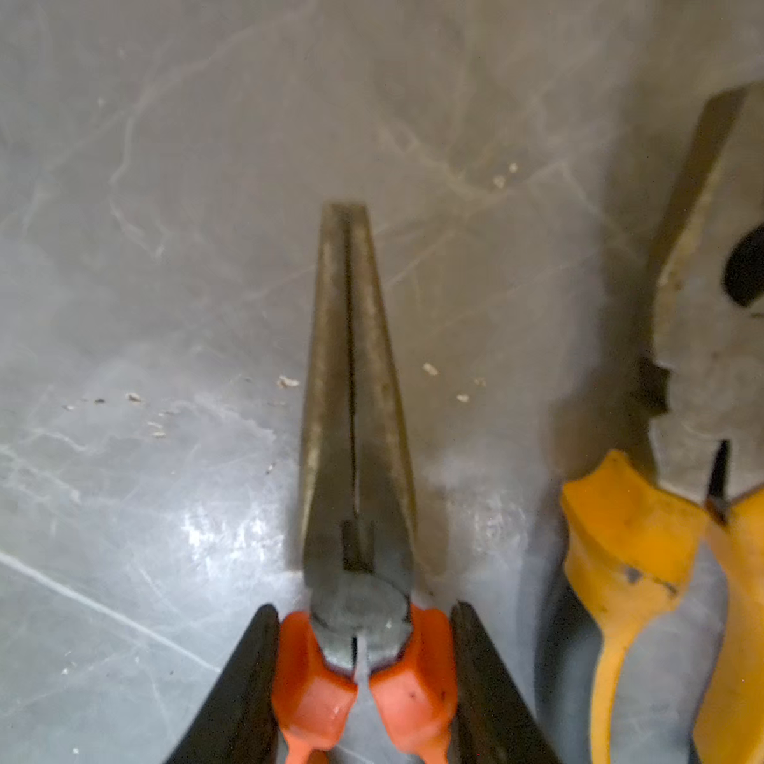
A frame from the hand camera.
in this photo, which way does the yellow-handled pliers near x=740, y=250 have to slide to end up at the orange-handled pliers near x=439, y=677: right or left?
=> left
in the photo, does the yellow-handled pliers near x=740, y=250 have to go down or up to get to the orange-handled pliers near x=439, y=677?
=> down
